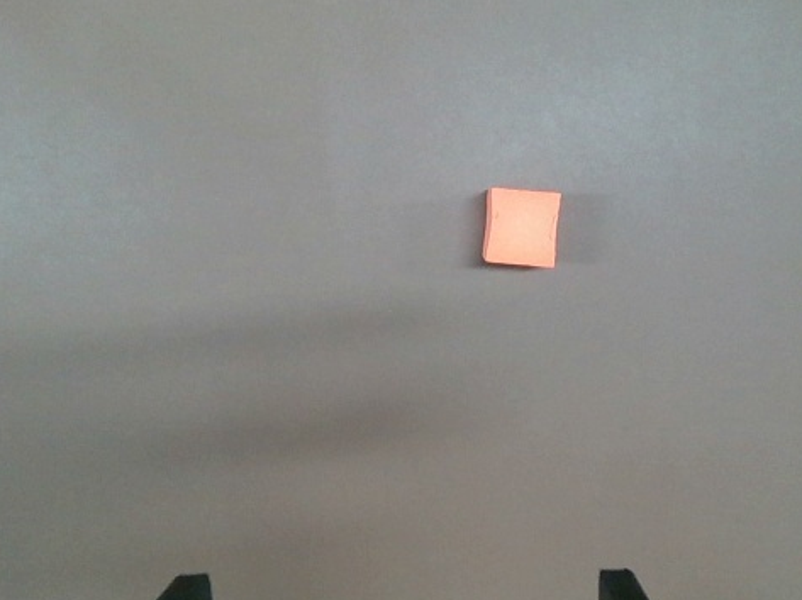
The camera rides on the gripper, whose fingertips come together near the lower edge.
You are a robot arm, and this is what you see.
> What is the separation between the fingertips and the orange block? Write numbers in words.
four hundred forty-four millimetres
